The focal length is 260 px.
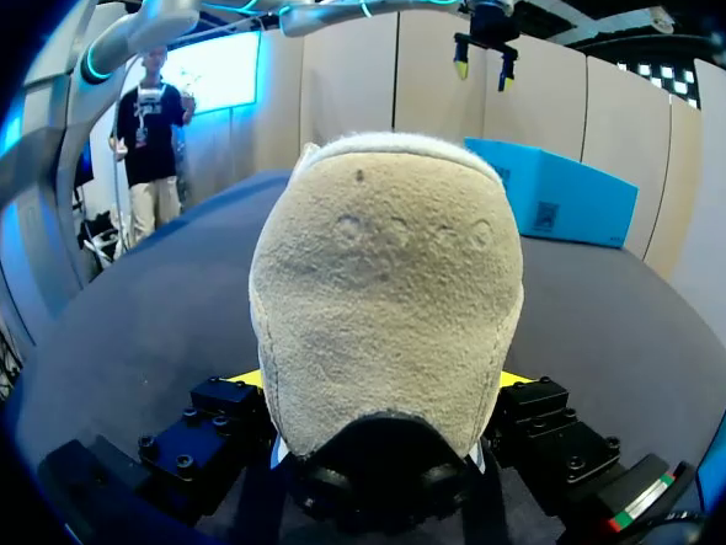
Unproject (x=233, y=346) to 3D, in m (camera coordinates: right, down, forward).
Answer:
(-0.092, 0.051, 0.161)

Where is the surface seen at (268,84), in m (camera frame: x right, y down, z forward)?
(-0.765, -1.460, 1.534)

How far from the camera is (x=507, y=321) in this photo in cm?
5.9

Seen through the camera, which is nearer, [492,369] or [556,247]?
[492,369]

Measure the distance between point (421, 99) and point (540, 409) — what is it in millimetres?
1774

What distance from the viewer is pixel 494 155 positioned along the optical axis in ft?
1.403

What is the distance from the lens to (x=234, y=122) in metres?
1.673

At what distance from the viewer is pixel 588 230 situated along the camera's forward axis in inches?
13.01

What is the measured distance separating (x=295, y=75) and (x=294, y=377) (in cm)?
219.5

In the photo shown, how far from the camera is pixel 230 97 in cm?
146.4

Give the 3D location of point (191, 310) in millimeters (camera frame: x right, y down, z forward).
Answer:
(-152, 33, 190)

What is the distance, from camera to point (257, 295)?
64 mm

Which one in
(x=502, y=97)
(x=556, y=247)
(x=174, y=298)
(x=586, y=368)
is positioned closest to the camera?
(x=586, y=368)

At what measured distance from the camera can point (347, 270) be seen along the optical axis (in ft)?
0.183

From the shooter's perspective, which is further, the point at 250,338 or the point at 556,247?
the point at 556,247

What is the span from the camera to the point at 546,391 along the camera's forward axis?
66mm

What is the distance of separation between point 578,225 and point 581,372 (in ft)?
1.084

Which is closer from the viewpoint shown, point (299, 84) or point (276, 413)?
point (276, 413)

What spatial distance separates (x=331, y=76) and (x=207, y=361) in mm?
1947

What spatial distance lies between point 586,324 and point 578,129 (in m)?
1.980

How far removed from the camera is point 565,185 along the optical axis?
0.973 feet

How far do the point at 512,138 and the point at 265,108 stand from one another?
1884 millimetres

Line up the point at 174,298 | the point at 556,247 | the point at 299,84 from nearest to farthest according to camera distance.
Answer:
the point at 174,298, the point at 556,247, the point at 299,84
